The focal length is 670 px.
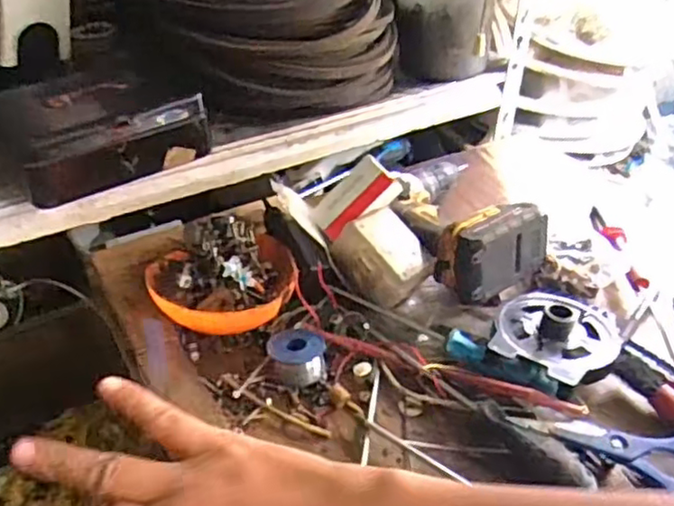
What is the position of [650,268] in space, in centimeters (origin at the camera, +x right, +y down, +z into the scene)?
(35.0, 1.8, 74.5)

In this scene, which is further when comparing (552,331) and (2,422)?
(2,422)

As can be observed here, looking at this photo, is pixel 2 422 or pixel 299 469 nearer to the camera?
pixel 299 469

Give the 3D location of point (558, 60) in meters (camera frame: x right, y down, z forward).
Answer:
(0.333, -0.289, 1.003)

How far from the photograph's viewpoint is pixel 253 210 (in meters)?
0.757

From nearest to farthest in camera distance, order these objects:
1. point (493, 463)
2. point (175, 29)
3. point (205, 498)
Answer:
1. point (205, 498)
2. point (493, 463)
3. point (175, 29)

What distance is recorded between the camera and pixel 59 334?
83.3 cm

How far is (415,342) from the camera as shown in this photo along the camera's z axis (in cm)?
67.0

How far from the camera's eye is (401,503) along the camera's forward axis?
0.270 metres

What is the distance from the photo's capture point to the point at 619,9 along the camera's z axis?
129.1 centimetres

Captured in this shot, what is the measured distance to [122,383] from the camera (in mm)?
324

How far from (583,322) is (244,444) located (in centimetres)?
44.7

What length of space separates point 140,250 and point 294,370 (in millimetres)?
218

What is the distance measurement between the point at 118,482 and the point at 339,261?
1.385 ft

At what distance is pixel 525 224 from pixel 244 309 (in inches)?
11.39

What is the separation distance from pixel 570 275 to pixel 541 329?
9.5 cm

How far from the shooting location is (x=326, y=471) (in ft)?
0.954

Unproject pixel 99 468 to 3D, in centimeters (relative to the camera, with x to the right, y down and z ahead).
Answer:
(-10.6, 9.6, 30.3)

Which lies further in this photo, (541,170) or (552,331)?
(541,170)

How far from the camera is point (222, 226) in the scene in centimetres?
66.8

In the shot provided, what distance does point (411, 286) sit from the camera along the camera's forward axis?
679 millimetres

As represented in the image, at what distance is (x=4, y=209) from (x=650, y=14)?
1.141 metres

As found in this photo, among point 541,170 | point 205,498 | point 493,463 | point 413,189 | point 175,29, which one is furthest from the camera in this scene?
point 541,170
